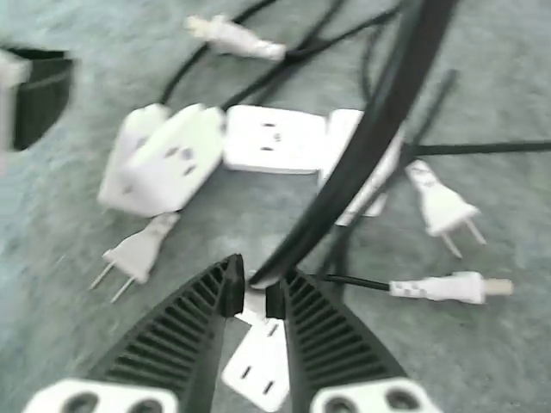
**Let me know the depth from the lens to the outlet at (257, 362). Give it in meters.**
Roughly 0.197 meters from the viewpoint.

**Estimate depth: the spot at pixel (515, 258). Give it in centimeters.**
The depth is 19.7 centimeters.

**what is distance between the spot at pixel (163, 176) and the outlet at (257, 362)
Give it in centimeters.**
That's roughly 10.5 centimeters.

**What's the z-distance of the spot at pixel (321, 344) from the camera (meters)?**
About 0.094 meters from the camera.

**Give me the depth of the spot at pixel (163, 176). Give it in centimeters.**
Depth: 18.8 centimeters.

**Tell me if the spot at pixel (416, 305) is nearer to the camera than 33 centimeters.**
yep

